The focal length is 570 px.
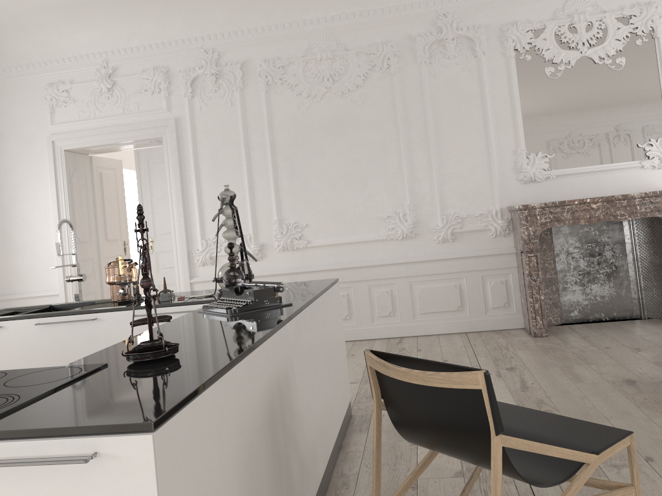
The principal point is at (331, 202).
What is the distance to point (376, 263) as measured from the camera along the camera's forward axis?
235 inches

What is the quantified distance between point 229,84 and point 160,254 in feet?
7.40

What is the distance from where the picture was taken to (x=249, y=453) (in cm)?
165

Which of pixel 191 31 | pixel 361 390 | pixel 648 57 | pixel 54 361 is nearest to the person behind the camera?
pixel 54 361

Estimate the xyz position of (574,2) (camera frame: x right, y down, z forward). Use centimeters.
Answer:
(245, -201, 576)

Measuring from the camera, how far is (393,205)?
5.99 m

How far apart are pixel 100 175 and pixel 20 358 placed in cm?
425

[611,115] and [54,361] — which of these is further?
[611,115]

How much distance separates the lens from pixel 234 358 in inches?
63.5

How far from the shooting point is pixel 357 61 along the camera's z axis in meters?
6.07

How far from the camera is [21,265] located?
21.7 ft

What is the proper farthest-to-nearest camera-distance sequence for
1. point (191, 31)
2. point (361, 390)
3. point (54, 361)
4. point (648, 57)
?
point (191, 31) → point (648, 57) → point (361, 390) → point (54, 361)

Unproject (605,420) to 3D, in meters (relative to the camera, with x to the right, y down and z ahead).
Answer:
(1.52, 1.21, 3.18)

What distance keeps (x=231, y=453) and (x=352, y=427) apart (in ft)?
6.96

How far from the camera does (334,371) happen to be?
320cm

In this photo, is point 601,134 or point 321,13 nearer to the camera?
point 601,134

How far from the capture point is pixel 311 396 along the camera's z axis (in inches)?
100

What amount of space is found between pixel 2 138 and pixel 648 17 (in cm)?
714

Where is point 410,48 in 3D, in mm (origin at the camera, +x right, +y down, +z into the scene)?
(833, -1616, 6008)

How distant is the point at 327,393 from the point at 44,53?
5.61 meters

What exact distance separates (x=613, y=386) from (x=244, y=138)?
13.8 ft

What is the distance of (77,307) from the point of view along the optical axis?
388 cm
